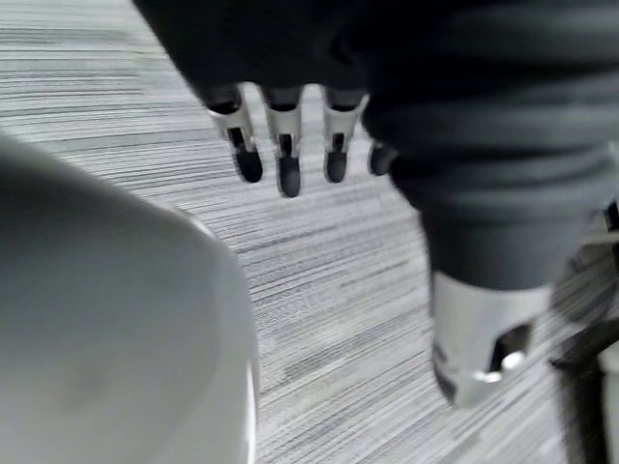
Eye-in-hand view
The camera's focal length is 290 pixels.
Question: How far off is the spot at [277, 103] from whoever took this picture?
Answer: About 117 millimeters

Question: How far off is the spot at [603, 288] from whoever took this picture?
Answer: About 1104 millimeters

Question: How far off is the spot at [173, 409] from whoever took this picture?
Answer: About 153 millimeters

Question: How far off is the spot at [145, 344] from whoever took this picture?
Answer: About 150 millimeters

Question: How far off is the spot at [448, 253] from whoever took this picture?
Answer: About 61 millimeters

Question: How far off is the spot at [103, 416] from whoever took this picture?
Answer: About 136 millimeters

